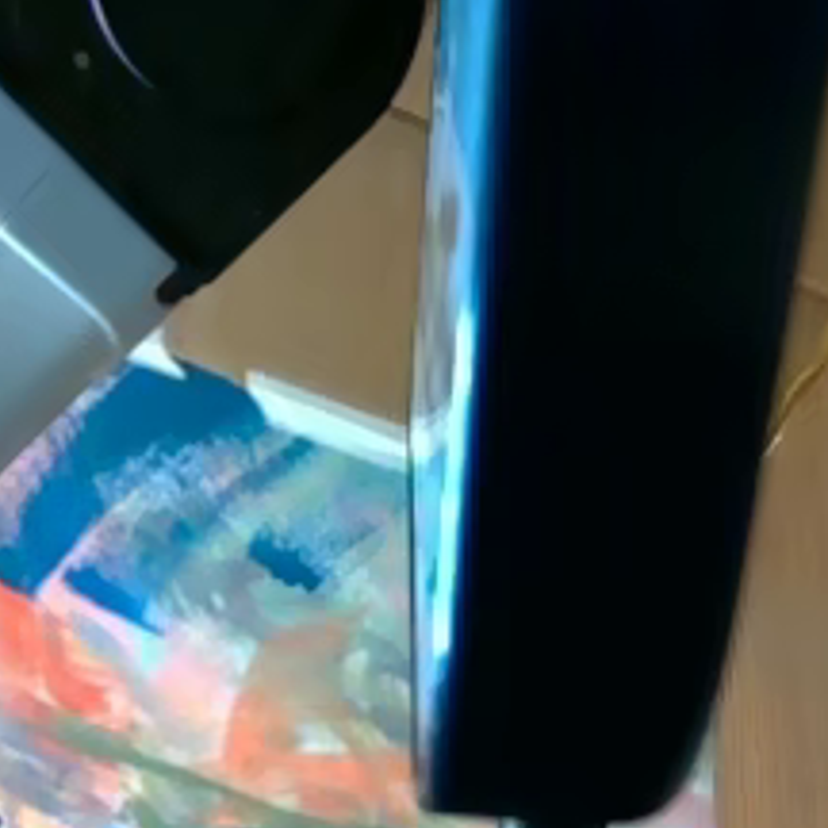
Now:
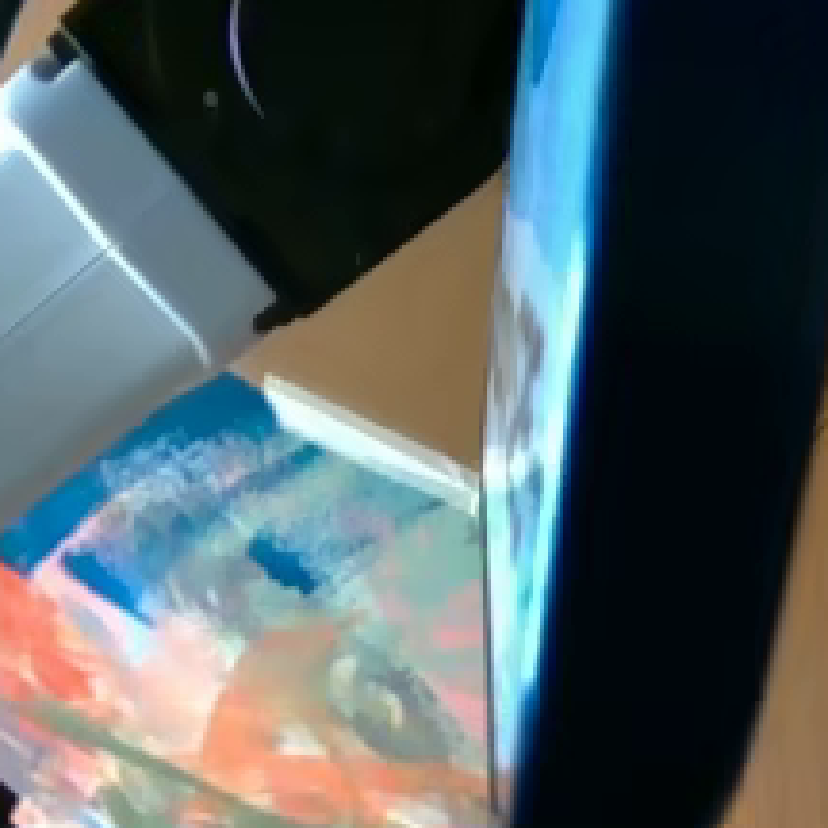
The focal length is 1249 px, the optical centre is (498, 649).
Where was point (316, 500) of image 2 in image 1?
[311, 495]
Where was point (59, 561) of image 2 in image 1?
[62, 578]
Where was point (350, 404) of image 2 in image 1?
[336, 395]
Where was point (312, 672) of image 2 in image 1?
[325, 669]
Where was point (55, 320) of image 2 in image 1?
out of view
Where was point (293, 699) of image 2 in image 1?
[308, 697]
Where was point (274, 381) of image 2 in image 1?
[256, 377]
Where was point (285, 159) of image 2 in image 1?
[164, 127]
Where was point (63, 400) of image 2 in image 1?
out of view
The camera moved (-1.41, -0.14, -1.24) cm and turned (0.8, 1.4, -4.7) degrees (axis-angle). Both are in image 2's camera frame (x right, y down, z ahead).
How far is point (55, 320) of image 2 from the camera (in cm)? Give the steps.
In image 1: out of view, so can't triangulate
Estimated depth: about 21.4 cm
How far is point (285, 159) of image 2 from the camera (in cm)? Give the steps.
In image 1: (164, 127)
Lens distortion: small
With the camera's turn undone = (164, 127) rotated by (-0.8, -1.4, 4.7) degrees = (177, 117)
Parallax in x = 177 - 285 = -108 px
Pixels from centre = 177 - 498 = -321 px
Depth = (focal length * move right - pixels from centre * move ahead) / parallax = (1249 * (-1.41) - (-321) * (-1.24)) / (-108) = (-1761.09 - 398.04) / (-108) = -2159.13 / (-108) = 20.0 cm
